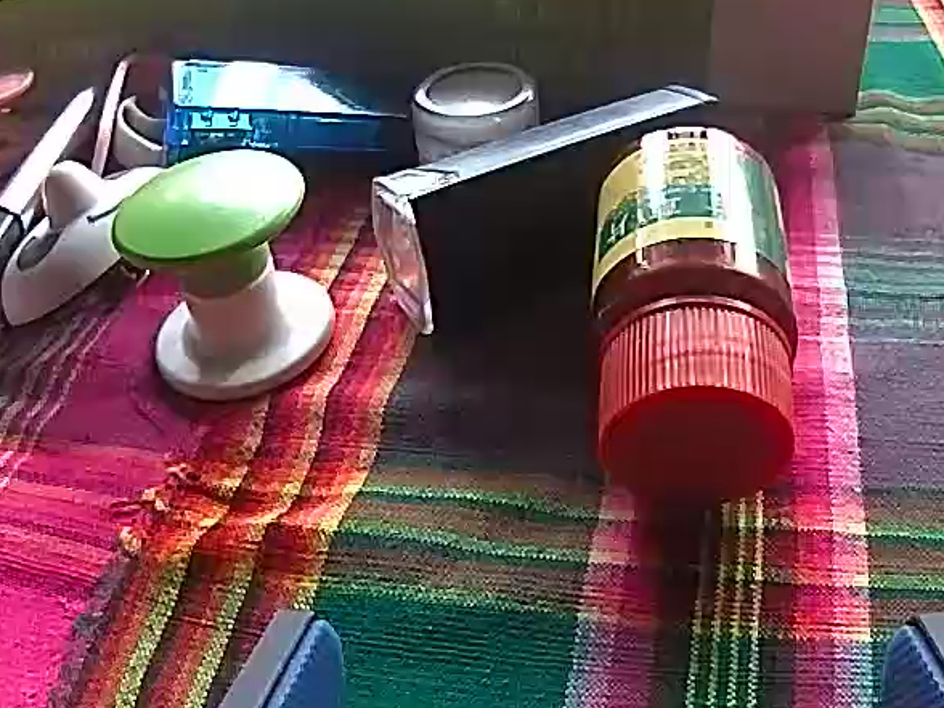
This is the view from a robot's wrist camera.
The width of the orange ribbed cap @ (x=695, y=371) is 2.5 centimetres.
